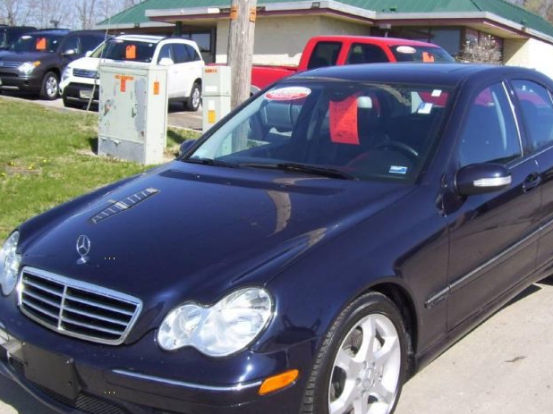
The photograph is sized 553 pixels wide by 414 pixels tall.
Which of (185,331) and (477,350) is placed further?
(477,350)

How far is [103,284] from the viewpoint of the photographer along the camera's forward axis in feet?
9.88

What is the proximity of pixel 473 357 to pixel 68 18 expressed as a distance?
52.4 metres

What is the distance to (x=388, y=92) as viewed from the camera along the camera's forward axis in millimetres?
4304

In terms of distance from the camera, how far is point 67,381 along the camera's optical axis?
2954mm

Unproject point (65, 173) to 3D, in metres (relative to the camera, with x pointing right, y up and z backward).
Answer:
(-2.27, 0.36, -8.00)

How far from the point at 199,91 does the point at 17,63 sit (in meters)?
4.05

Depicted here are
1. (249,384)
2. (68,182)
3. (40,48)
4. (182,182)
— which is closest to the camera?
(249,384)

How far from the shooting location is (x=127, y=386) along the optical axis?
2.81 metres

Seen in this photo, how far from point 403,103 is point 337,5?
750 inches

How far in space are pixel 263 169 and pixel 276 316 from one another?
1451mm

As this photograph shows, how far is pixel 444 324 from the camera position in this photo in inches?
146

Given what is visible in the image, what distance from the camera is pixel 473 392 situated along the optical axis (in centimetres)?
389

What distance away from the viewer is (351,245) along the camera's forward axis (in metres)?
3.19

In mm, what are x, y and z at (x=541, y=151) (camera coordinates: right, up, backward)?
(1690, 353, -4694)

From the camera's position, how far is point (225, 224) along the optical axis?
11.1ft

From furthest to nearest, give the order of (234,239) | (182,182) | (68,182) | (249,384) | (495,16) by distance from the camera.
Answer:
1. (495,16)
2. (68,182)
3. (182,182)
4. (234,239)
5. (249,384)

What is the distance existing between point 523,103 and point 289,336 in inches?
106

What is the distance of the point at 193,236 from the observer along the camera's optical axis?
130 inches

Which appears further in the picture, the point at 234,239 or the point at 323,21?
the point at 323,21

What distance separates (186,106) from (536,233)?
43.1ft

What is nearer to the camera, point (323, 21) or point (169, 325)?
point (169, 325)

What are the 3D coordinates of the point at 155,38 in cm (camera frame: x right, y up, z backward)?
(-261, 362, -1595)
